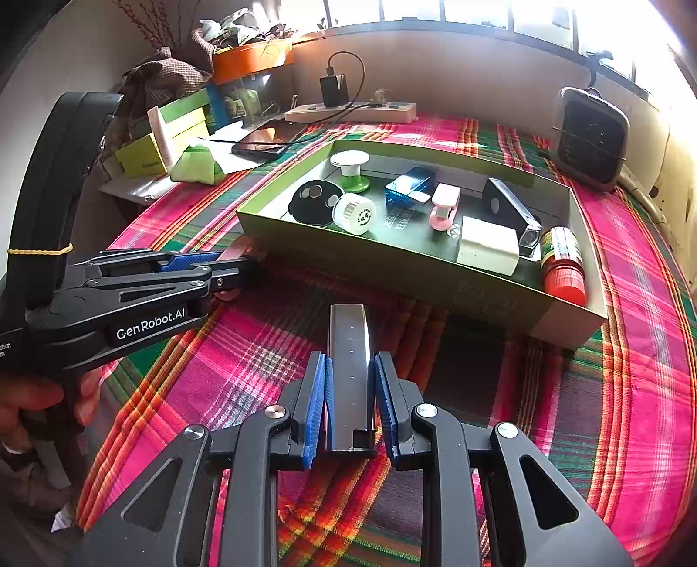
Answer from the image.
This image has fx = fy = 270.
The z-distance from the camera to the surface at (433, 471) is 0.055 meters.
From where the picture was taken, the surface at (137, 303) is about 0.076 meters away.
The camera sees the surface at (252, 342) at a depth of 0.149 meters.
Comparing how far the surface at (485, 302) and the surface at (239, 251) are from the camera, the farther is the surface at (239, 251).
